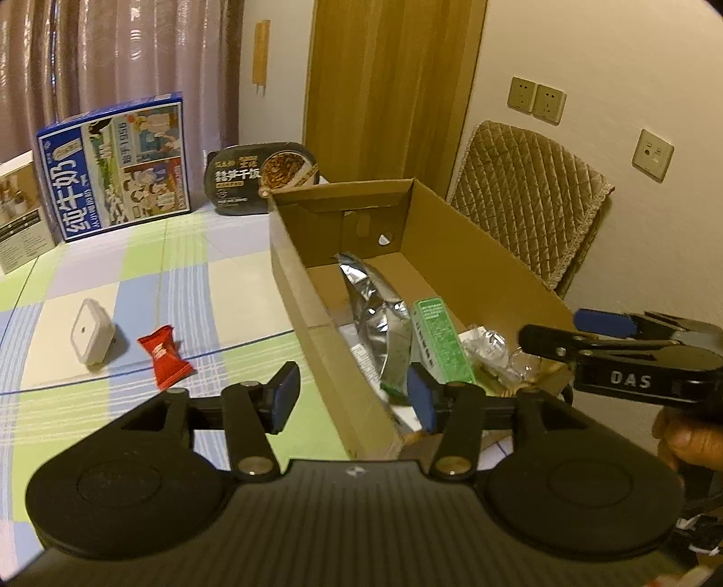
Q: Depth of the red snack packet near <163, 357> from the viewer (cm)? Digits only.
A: 31.2
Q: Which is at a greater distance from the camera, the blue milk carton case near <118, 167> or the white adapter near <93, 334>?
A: blue milk carton case
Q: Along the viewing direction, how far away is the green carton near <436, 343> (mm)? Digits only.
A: 304
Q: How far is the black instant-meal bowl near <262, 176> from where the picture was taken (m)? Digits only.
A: 0.569
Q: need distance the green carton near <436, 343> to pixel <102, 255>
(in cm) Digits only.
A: 54.0
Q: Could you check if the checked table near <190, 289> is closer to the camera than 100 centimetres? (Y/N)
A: Y
